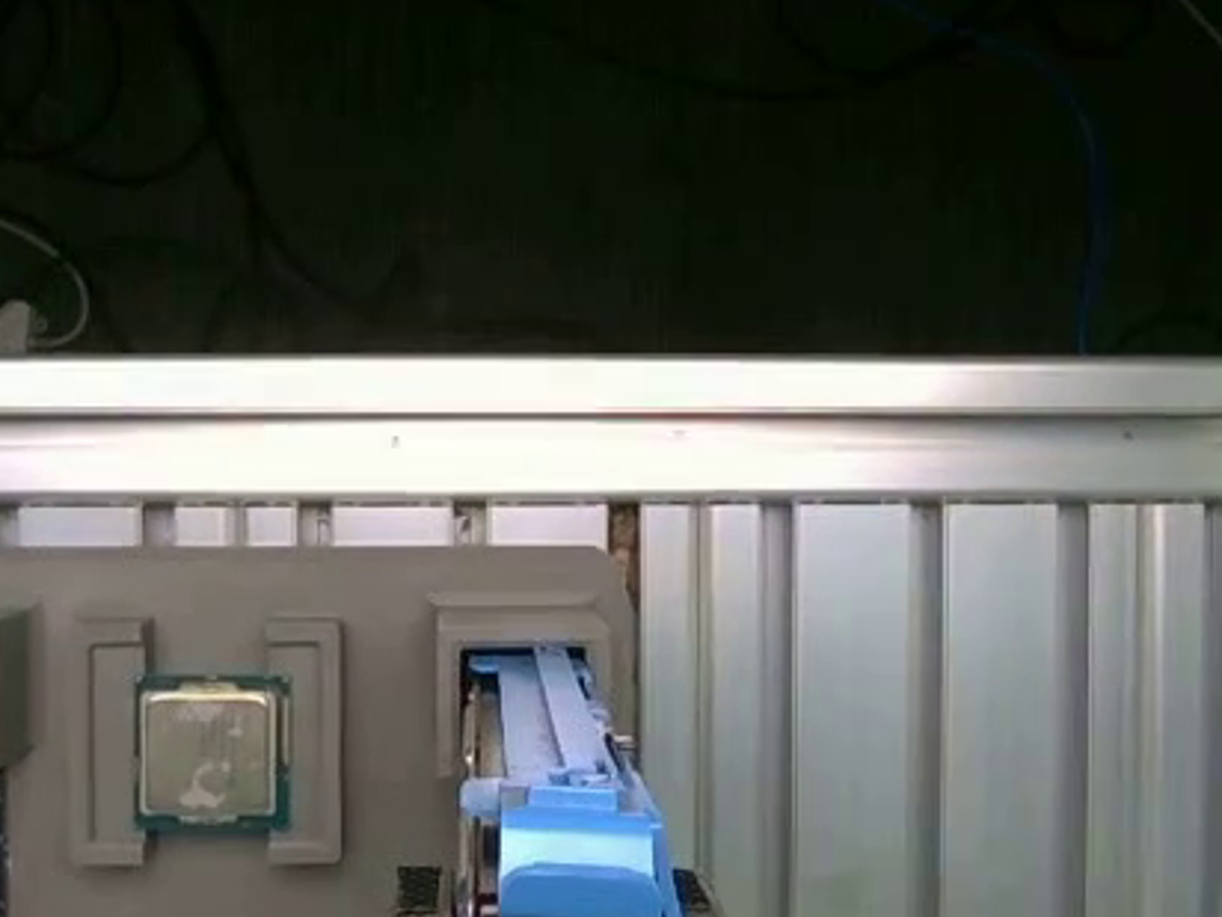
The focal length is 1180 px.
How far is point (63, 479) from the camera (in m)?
0.301
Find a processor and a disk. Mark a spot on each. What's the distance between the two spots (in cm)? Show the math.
Processor: pixel (209, 752), depth ≈ 28.2 cm
Disk: pixel (544, 740), depth ≈ 18.4 cm
Gap across the image ≈ 8.1 cm
Depth gap = 28.2 − 18.4 = 9.8 cm
Straight-line distance = √(gap across the image² + depth gap²) = √(8.1² + 9.8²) = 12.7 cm
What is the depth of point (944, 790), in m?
0.309
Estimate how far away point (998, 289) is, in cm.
115.6
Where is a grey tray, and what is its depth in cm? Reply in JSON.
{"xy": [354, 600], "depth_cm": 29.6}
